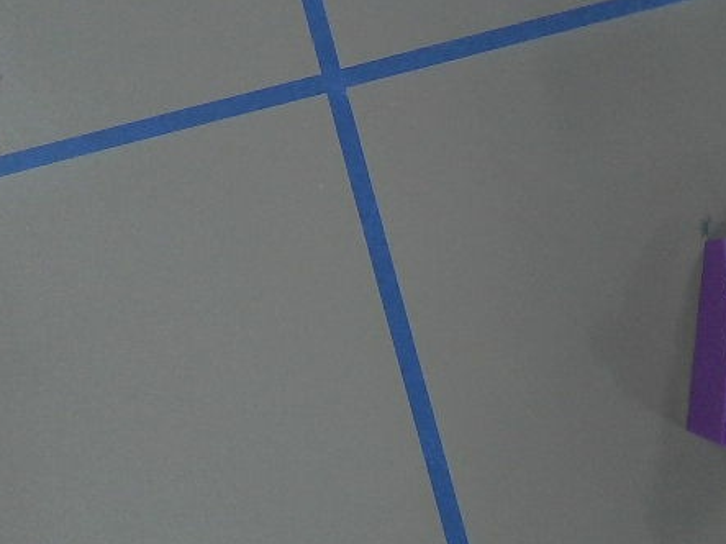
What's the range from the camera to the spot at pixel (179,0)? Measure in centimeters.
Approximately 38.0cm.
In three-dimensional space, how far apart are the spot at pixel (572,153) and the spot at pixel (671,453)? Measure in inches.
Approximately 6.1in.
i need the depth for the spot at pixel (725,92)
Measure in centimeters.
Approximately 37.5cm.
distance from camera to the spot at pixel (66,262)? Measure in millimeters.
Approximately 379mm.
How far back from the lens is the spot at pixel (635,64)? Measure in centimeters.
Approximately 37.6cm.
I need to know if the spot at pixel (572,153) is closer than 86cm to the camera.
Yes.
